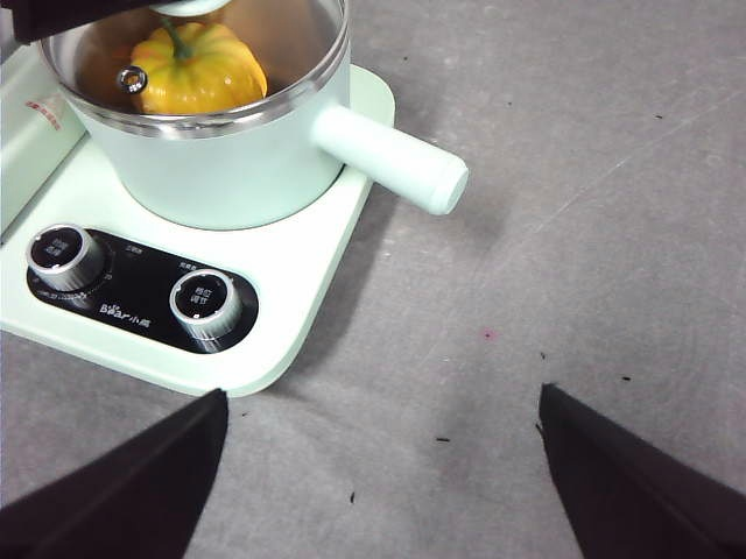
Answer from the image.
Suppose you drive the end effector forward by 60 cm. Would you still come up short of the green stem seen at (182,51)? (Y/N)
N
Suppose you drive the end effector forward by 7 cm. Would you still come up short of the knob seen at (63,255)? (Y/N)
Y
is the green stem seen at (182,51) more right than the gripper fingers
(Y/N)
N
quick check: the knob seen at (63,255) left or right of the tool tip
Left
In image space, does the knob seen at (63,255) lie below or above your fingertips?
Above
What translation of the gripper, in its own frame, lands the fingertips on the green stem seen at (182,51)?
Left 12.0 cm, up 8.4 cm and forward 23.9 cm
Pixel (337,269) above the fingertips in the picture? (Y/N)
Y
